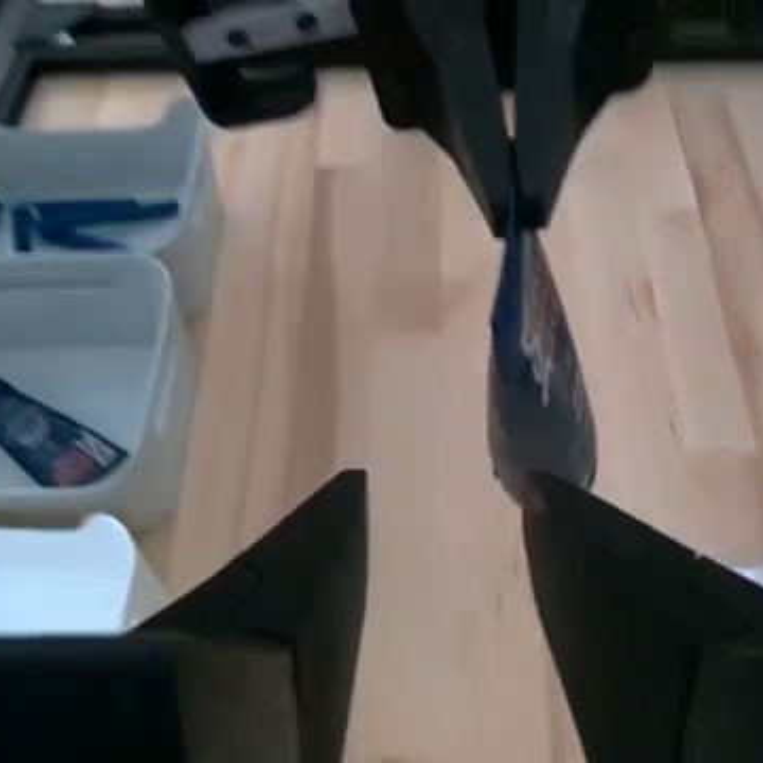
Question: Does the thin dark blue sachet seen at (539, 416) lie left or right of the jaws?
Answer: right

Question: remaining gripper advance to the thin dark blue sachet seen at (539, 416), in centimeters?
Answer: 3.5

